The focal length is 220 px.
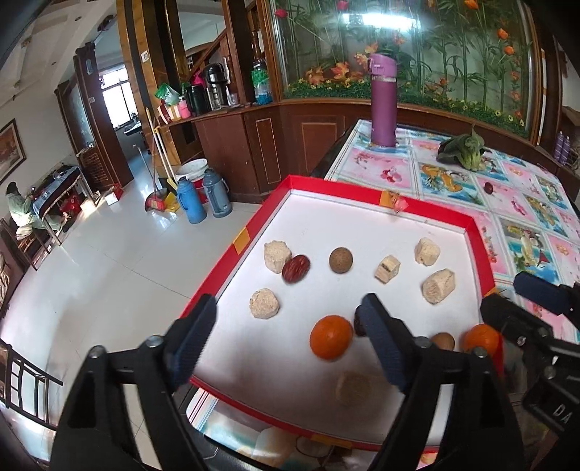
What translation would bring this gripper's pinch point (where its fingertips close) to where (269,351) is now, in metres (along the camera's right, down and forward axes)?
(-0.014, 0.052, 0.026)

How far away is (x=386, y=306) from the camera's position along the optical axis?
17.3 centimetres

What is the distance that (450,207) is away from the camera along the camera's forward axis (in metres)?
0.272

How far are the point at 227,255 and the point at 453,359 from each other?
188 mm

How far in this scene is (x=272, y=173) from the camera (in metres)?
1.541

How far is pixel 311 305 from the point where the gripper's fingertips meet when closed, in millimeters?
60

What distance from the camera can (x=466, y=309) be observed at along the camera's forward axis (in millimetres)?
155

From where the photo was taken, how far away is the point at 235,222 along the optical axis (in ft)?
5.058

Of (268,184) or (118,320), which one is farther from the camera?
(268,184)

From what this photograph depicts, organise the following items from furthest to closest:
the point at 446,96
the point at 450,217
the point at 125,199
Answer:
the point at 125,199, the point at 446,96, the point at 450,217

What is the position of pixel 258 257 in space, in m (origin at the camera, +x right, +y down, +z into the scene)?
(-0.030, 0.019, 0.227)

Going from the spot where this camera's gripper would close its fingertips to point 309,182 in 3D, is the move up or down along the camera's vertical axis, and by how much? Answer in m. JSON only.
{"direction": "up", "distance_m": 0.109}

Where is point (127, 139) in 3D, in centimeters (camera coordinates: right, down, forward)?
(-307.7, -190.2, 313.4)

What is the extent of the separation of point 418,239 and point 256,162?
54.14 inches

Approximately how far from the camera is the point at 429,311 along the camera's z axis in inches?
6.42

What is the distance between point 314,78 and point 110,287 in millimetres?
1979

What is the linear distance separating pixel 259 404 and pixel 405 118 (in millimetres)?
1377

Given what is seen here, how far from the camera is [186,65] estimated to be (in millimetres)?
1390

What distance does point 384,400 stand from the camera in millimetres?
117

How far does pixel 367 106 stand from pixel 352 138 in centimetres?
83.3

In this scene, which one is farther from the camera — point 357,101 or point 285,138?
point 285,138

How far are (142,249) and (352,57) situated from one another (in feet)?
6.413

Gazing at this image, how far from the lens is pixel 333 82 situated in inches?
41.87

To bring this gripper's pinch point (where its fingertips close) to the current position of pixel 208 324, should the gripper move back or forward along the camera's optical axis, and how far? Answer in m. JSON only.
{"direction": "back", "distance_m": 0.037}

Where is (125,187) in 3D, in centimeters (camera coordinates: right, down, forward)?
(-243.1, -77.7, 263.5)

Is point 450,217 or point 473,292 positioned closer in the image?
point 473,292

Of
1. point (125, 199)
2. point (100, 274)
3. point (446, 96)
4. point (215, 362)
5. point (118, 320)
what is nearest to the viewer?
point (215, 362)
